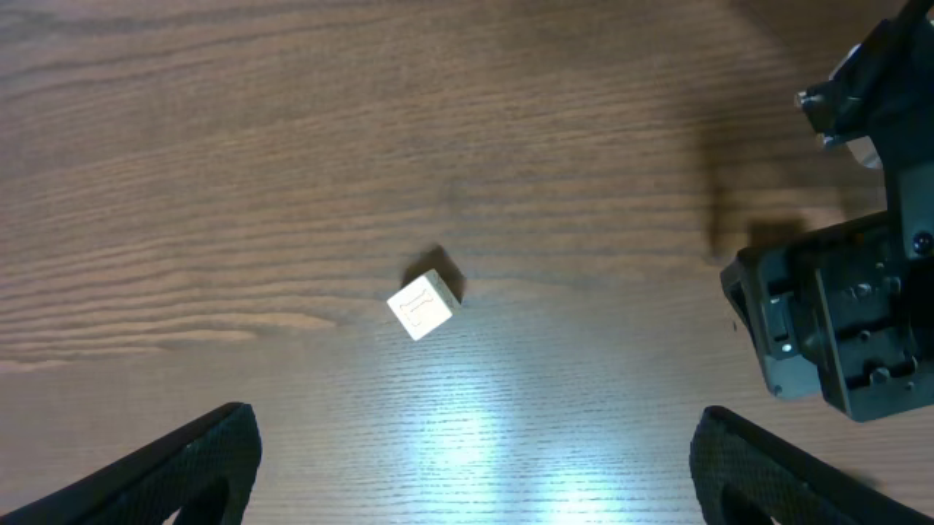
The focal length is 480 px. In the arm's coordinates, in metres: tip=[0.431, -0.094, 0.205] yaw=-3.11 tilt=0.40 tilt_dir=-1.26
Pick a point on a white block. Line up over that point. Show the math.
White block: pixel (423, 305)
Spot straight below the gripper: (507, 290)
Error right in the image ≈ -0.048 m
Error up in the image ≈ -0.006 m
Image right, in the arm's axes = (cos(yaw), sin(yaw)) = (cos(-3.11), sin(-3.11)) = (-1.000, -0.032)
Image up, in the arm's axes = (-sin(yaw), cos(yaw)) = (0.032, -1.000)
Move = error right * image right + error up * image up = -0.048 * (-1.000, -0.032) + (-0.006) * (0.032, -1.000) = (0.048, 0.008) m
Target = tip + move = (0.431, -0.094) + (0.048, 0.008) = (0.479, -0.086) m
Distance to move = sqrt(0.048^2 + 0.008^2) = 0.049 m
Lined up before the move (within 0.02 m)? 0.049 >= 0.02, so no
